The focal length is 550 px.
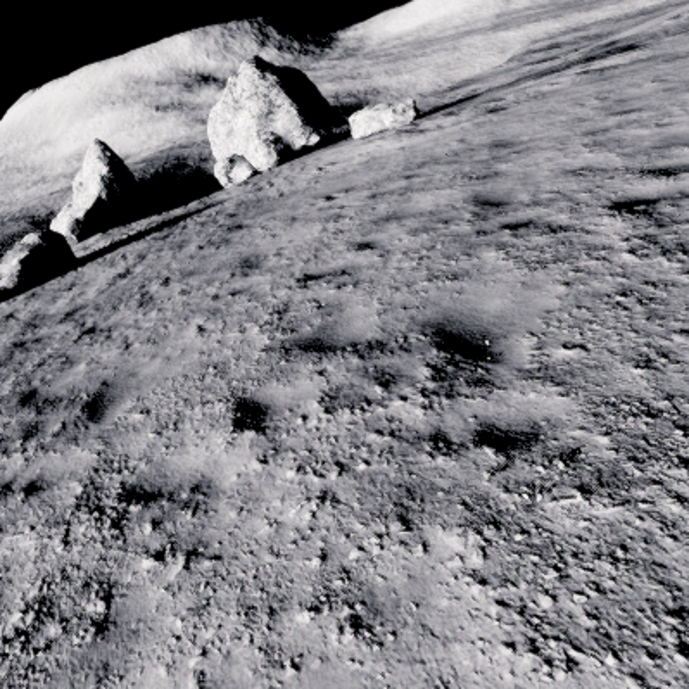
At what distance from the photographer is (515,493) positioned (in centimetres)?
302

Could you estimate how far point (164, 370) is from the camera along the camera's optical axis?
6563 mm

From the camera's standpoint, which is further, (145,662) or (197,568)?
(197,568)

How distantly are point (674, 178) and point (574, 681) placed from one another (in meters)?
6.16

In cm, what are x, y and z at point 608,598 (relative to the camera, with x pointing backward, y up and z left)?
(-230, -112, -117)

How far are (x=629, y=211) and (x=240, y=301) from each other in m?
5.11

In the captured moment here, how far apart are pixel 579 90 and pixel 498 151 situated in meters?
4.85

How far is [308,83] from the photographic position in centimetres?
3312

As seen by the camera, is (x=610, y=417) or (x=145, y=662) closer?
(x=145, y=662)

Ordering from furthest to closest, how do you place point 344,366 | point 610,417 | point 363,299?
1. point 363,299
2. point 344,366
3. point 610,417

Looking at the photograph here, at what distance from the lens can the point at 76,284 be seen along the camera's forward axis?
14559 mm

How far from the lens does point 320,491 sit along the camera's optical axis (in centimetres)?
363

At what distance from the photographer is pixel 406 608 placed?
2623 millimetres

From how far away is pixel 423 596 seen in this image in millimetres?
2647

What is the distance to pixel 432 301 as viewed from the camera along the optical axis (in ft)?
18.6

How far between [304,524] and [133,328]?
613 centimetres

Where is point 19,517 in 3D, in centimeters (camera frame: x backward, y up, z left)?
(-472, -143, 264)

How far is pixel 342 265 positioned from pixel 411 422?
4192 mm

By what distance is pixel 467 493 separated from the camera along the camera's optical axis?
10.3 ft

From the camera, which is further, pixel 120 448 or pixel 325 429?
pixel 120 448

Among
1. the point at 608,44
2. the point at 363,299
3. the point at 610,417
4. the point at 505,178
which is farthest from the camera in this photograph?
the point at 608,44

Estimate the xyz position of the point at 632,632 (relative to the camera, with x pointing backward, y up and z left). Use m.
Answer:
(-2.14, -1.19, -1.19)

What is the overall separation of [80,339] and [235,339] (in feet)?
12.5
